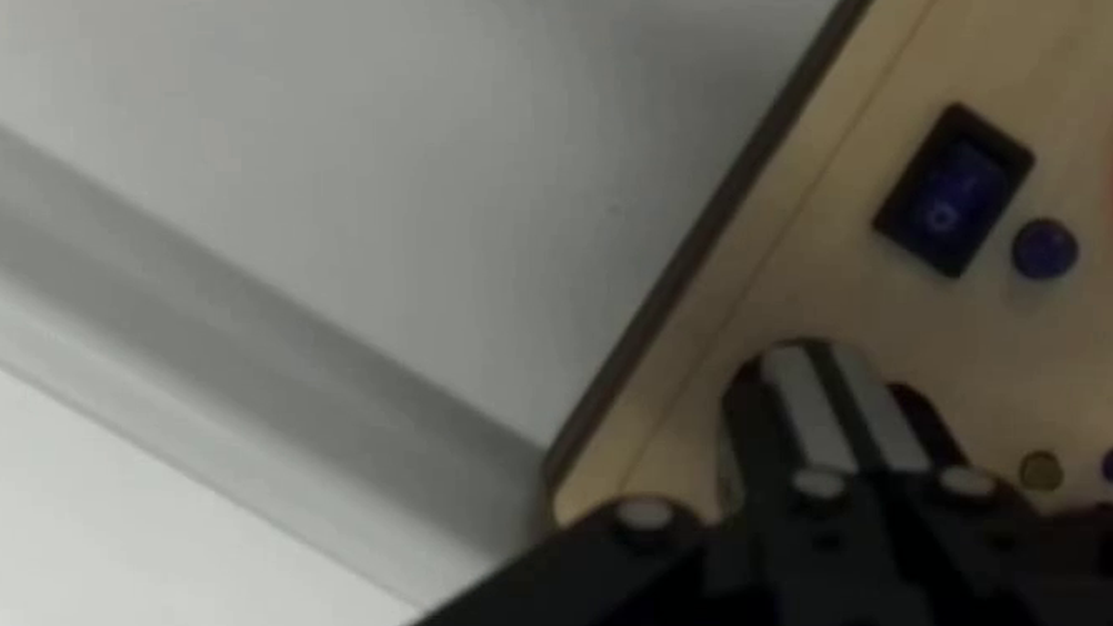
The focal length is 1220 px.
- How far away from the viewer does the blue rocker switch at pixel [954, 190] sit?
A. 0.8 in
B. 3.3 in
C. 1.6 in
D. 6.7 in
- D
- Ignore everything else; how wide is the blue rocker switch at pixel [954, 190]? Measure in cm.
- 1.5 cm
